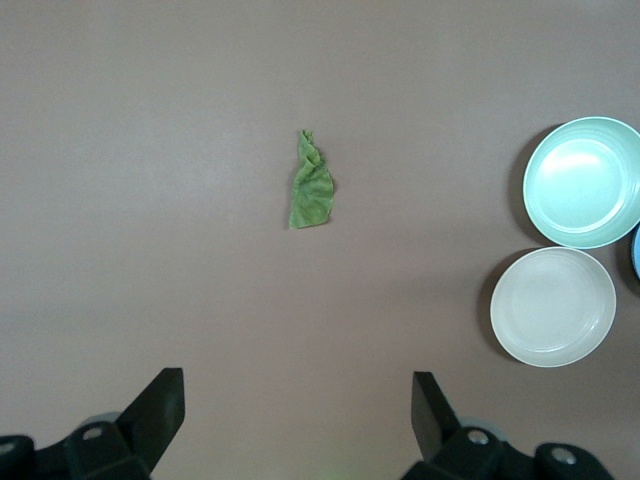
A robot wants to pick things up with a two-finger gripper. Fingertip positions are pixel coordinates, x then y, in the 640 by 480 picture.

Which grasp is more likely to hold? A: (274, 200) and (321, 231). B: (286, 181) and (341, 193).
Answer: B

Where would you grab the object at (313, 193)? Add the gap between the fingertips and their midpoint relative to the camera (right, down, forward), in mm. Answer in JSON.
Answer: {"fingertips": [[287, 180], [340, 188]], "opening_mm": 83, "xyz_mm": [-13, -93, 603]}

